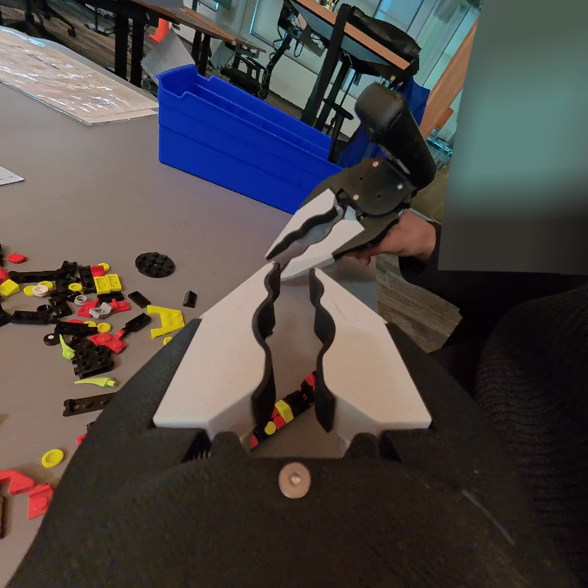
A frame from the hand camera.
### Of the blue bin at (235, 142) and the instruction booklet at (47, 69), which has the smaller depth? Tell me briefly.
The closer one is the blue bin.

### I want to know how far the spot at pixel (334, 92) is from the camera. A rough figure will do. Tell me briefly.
About 223 centimetres.

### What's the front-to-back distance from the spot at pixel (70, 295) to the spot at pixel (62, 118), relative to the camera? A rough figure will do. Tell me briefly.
I'd say 17 centimetres.

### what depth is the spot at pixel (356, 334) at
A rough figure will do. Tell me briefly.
The spot at pixel (356, 334) sits about 9 centimetres away.

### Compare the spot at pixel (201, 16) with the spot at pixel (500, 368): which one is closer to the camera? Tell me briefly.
The spot at pixel (500, 368) is closer to the camera.

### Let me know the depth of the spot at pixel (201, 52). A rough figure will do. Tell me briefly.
The spot at pixel (201, 52) sits about 332 centimetres away.

